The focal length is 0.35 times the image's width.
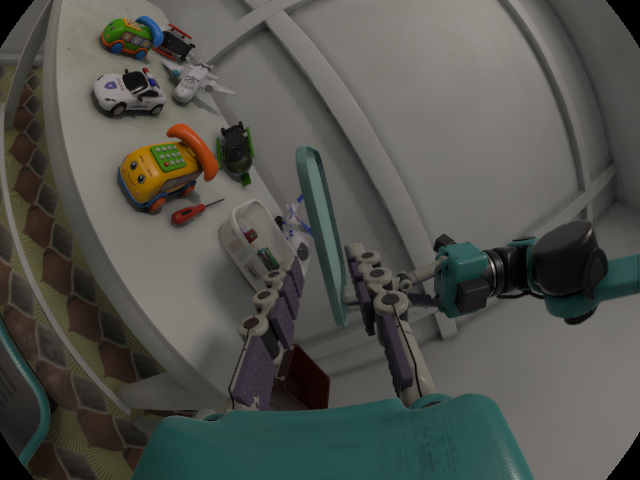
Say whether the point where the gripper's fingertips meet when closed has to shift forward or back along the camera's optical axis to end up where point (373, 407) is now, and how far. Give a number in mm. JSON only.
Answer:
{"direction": "back", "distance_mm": 109}

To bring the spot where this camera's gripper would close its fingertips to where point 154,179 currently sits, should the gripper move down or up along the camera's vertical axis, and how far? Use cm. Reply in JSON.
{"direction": "up", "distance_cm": 9.0}

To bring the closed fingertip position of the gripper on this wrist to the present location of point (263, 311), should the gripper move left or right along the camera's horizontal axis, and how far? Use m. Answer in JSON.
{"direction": "left", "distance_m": 0.031}

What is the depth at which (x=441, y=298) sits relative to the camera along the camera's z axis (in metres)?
0.242

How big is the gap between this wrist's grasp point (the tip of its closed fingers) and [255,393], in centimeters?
9.2

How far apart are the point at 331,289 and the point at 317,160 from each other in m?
0.161

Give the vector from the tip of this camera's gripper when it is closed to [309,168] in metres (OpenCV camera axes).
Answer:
(-0.013, -0.092, 0.058)

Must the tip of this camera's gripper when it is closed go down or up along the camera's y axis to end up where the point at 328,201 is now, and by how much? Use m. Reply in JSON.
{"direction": "up", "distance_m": 0.075}

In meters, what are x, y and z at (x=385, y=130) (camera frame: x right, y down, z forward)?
(0.191, -0.318, 0.582)

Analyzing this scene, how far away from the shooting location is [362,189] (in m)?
0.650

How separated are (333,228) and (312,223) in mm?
136

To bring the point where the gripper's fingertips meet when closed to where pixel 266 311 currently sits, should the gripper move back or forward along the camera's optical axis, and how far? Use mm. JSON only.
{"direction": "back", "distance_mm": 44}

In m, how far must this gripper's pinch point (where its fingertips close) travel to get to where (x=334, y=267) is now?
0.106

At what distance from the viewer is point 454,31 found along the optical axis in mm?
418

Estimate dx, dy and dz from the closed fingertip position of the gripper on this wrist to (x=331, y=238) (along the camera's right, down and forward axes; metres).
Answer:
(0.011, -0.026, 0.127)

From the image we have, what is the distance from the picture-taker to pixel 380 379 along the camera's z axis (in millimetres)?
780

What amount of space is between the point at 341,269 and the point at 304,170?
18.6 cm

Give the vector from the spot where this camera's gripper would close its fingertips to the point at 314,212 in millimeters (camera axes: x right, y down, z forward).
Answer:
(-7, -44, 17)

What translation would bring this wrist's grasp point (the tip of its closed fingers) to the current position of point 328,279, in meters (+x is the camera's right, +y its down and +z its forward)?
(0.004, 0.008, 0.035)

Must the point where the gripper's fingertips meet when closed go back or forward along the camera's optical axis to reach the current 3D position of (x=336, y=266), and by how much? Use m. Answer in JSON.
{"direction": "forward", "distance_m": 0.126}
